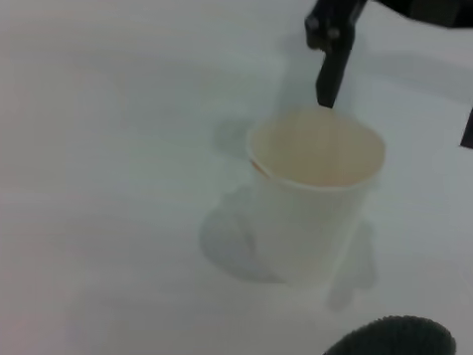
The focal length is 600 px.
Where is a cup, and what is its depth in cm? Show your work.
Location: (317, 161)
Edges: (267, 267), (331, 111)
Size in the image = √((331 − 267)² + (267 − 111)²) = 169 px
Real size ≈ 9.6 cm
Depth = focal length × real size / size in the image = 600 × 9.6 / 169 = 34.1 cm
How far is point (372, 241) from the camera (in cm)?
37.9
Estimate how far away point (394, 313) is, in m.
0.335
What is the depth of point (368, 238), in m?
0.380
